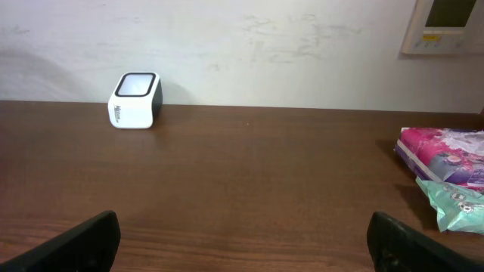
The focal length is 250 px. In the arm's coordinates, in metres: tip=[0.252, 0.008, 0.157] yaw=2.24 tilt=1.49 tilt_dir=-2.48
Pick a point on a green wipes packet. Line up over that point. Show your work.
Green wipes packet: pixel (456, 201)
Where the gripper would land: below the picture
Offset right in the picture ≈ 0.252 m
Offset up in the picture ≈ 0.145 m
Picture right, in the arm's axes = (cos(yaw), sin(yaw)) = (cos(2.24), sin(2.24)) = (-0.620, 0.784)
Picture up, in the arm's axes = (-sin(yaw), cos(yaw)) = (-0.784, -0.620)
Move = offset right × picture right + offset up × picture up = 0.252 × (-0.620, 0.784) + 0.145 × (-0.784, -0.620) = (-0.270, 0.108) m
Target = tip + move = (0.252, 0.008) + (-0.270, 0.108) = (-0.018, 0.116) m
Distance to move = √((-0.270)² + 0.108²) = 0.291 m
Lined up before moving (within 0.02 m)? 0.291 ≥ 0.02, so no
